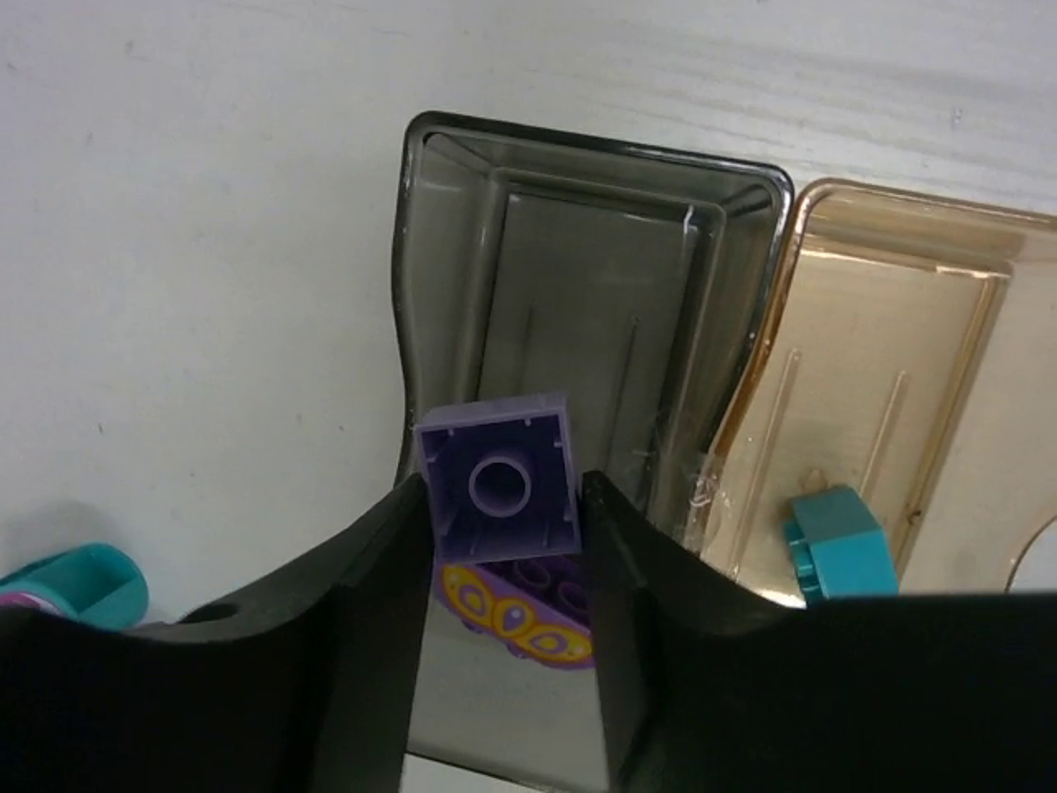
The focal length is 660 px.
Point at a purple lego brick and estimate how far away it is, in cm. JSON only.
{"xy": [499, 479], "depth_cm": 14.5}
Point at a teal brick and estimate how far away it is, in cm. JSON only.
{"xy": [843, 547], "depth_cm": 17.5}
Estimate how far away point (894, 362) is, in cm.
19.1
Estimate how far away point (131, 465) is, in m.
0.241
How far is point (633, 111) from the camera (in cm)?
18.6
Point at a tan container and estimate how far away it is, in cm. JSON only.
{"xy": [892, 331], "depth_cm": 18.9}
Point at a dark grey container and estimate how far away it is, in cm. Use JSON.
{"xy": [595, 157], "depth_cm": 13.3}
